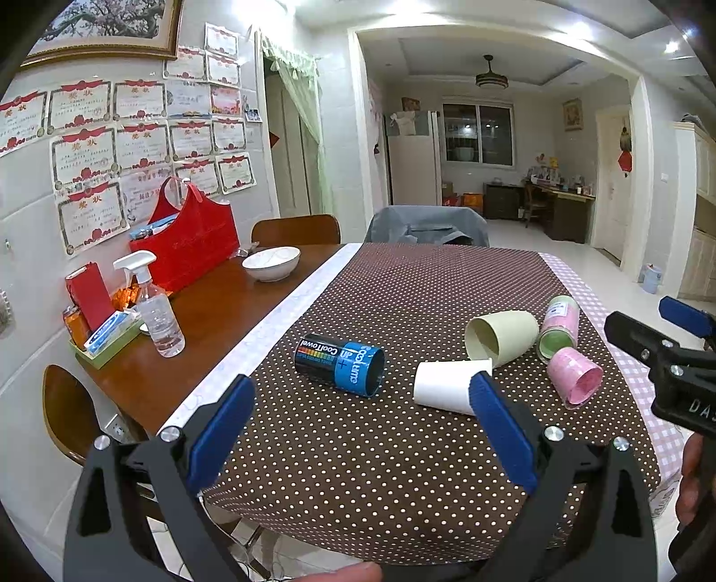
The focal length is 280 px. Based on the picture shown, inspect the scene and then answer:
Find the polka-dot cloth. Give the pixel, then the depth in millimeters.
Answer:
[402,469], 247 millimeters

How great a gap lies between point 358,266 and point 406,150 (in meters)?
3.46

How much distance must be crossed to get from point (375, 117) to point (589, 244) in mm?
3460

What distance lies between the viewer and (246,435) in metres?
0.30

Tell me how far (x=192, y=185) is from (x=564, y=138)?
537.6 centimetres

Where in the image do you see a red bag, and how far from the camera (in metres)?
(188, 241), 0.778 metres

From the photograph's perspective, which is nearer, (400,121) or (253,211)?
(253,211)

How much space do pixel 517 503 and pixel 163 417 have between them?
480 millimetres

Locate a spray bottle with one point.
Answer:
(156, 308)

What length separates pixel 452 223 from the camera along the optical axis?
1071 millimetres

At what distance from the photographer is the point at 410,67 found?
10.242ft

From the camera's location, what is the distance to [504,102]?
354.8cm

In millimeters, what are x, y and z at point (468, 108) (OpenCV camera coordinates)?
(1988, -3512, 3863)

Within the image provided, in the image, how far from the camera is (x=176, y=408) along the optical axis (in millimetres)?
333

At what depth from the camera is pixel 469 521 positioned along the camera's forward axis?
0.18 metres

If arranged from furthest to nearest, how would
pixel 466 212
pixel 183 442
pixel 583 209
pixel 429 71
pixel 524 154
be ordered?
pixel 524 154
pixel 429 71
pixel 583 209
pixel 466 212
pixel 183 442

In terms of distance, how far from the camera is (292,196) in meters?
2.40

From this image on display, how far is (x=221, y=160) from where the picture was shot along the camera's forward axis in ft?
3.65

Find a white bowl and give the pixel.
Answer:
(270, 263)

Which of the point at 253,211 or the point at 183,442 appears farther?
the point at 253,211

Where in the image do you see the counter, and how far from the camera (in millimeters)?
[215,313], 599 millimeters

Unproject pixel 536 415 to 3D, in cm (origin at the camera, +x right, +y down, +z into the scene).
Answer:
(22.6, 14.8, 27.7)
